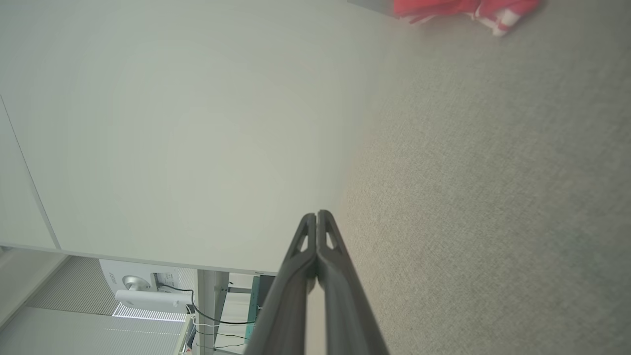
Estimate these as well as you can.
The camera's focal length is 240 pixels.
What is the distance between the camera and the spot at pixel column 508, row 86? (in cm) 14.7
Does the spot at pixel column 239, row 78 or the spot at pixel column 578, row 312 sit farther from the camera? spot at pixel column 239, row 78
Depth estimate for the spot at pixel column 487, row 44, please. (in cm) 16.7
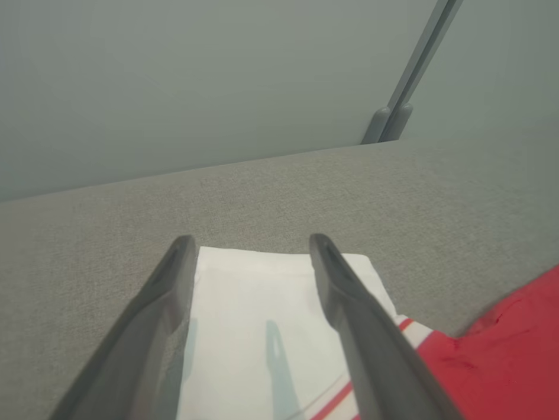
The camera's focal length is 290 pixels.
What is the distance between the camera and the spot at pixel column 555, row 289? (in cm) 23.3
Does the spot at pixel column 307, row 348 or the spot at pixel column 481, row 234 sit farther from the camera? spot at pixel column 481, row 234
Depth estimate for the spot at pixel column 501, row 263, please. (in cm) 25.2
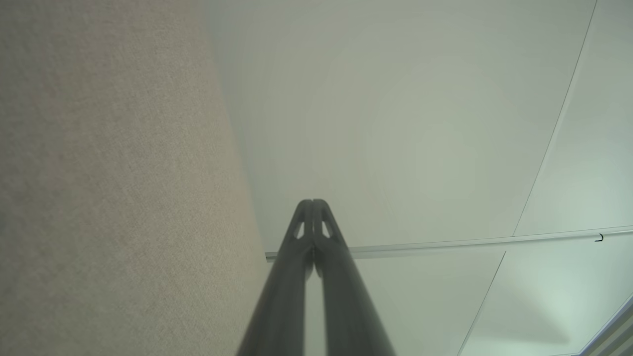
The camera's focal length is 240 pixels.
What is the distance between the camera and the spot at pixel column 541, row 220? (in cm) 80.4
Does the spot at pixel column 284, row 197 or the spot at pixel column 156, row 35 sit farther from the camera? spot at pixel column 284, row 197
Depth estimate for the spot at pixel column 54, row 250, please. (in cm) 11.8
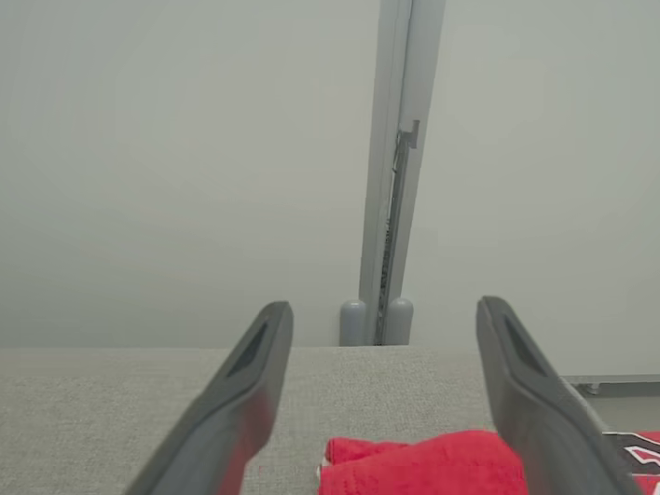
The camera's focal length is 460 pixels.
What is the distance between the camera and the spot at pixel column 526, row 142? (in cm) 54.9
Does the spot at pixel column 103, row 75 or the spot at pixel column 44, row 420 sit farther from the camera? spot at pixel column 103, row 75
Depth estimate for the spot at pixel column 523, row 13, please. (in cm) 48.6
